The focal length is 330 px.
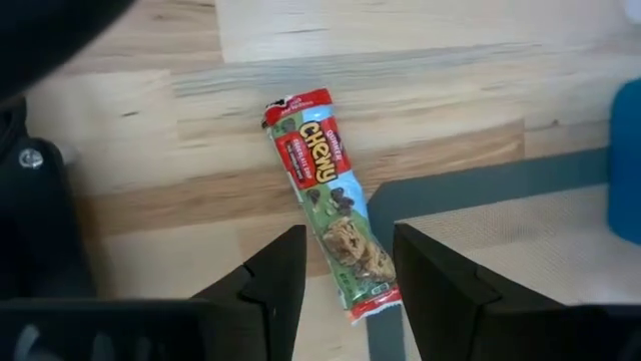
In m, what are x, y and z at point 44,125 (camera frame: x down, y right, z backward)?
(-0.031, -0.148, -0.171)

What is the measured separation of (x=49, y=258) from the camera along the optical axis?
0.544ft

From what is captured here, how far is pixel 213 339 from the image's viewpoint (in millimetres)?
38

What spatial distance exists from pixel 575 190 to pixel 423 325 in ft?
0.71

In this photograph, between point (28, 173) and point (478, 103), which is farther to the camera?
point (478, 103)

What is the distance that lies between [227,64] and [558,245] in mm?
257

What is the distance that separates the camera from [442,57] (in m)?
0.20

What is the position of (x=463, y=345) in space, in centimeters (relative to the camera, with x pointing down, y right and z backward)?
(3.2, 2.8, -6.3)

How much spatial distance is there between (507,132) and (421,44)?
0.08 metres

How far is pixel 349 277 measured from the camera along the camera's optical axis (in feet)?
0.64

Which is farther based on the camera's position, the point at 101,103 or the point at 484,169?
the point at 484,169

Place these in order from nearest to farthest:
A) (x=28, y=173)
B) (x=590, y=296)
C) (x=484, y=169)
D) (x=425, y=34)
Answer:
(x=28, y=173)
(x=425, y=34)
(x=484, y=169)
(x=590, y=296)

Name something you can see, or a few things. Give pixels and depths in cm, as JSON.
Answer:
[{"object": "green-red bar", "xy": [333, 205], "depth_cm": 18.6}]

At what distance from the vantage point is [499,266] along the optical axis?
230 millimetres

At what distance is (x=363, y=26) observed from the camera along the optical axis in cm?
18.7

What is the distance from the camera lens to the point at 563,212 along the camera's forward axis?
0.23m

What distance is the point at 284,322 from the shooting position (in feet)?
0.24

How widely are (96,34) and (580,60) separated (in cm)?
29.1
